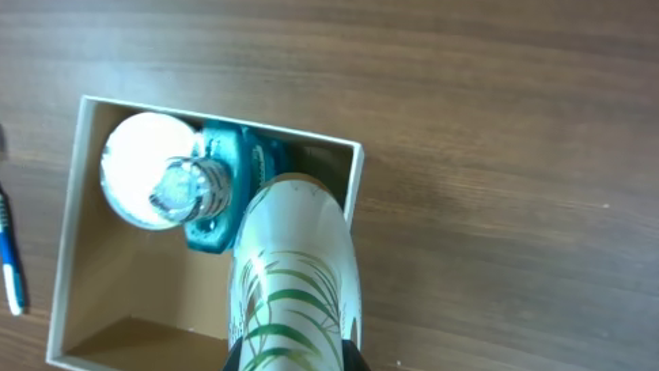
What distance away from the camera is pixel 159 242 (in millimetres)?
385

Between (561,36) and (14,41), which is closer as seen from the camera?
(561,36)

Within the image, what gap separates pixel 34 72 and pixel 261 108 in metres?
0.219

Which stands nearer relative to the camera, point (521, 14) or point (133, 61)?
point (521, 14)

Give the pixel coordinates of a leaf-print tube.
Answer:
(288, 291)

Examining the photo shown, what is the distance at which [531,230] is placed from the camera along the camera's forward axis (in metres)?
0.355

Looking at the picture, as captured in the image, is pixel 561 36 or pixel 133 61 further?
pixel 133 61

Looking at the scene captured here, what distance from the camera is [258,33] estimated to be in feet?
1.225

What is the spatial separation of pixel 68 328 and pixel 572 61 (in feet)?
1.399

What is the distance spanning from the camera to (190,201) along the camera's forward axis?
0.205 meters

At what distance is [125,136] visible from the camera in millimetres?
298

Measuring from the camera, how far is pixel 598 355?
35.2 centimetres

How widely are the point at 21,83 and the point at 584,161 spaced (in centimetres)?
49.3

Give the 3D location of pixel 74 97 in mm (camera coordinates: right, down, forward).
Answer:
(-233, -81, 390)

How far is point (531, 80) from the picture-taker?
35.4 centimetres

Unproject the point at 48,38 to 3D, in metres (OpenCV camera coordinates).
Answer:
(-0.259, -0.135, 0.391)

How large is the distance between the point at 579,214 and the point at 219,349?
314mm

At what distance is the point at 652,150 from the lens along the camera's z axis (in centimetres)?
34.7
